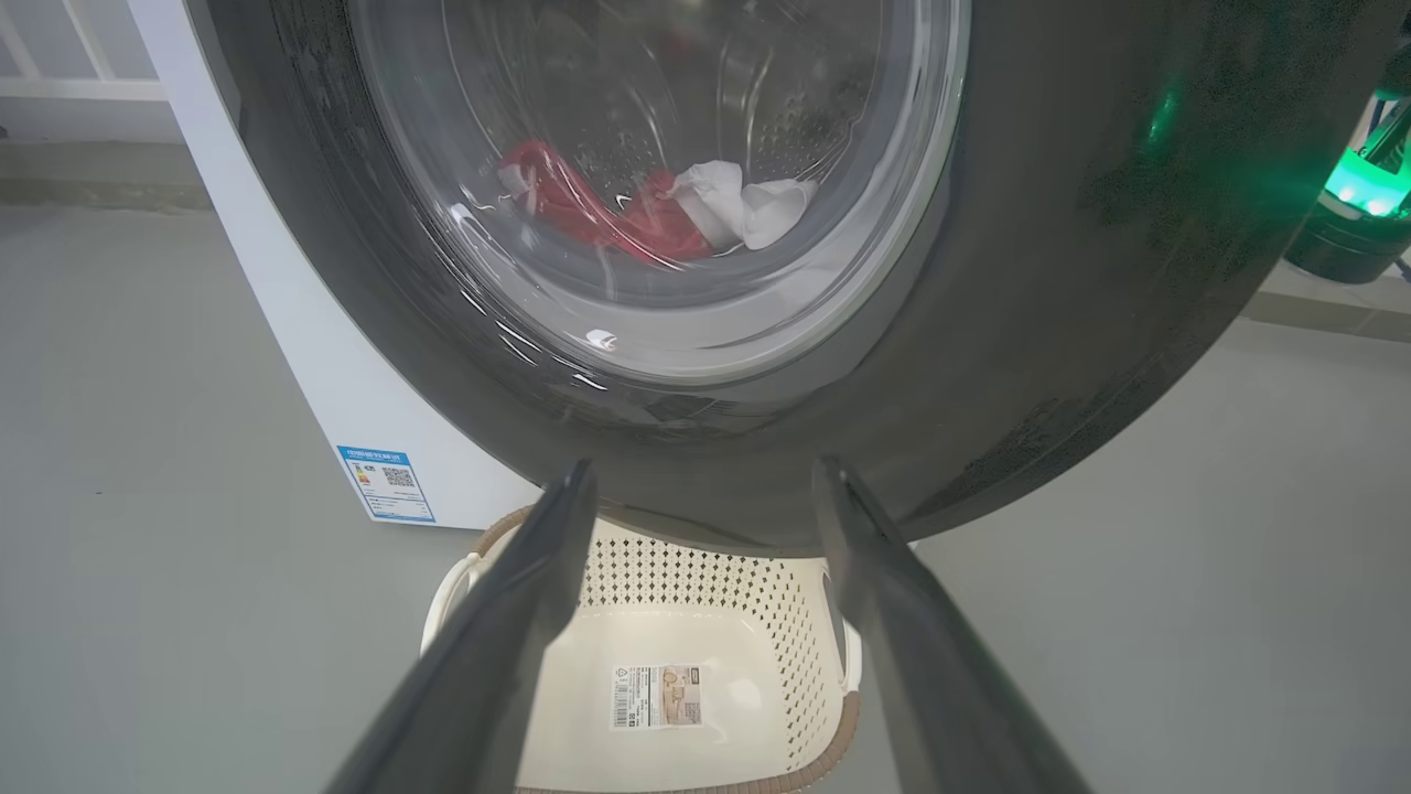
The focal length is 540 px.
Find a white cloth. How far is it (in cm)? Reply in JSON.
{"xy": [736, 213], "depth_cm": 41.7}
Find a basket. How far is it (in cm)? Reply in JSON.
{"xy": [728, 615], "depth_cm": 54.9}
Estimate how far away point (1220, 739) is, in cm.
49.9
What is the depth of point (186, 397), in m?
0.73
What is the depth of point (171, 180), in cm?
101.1
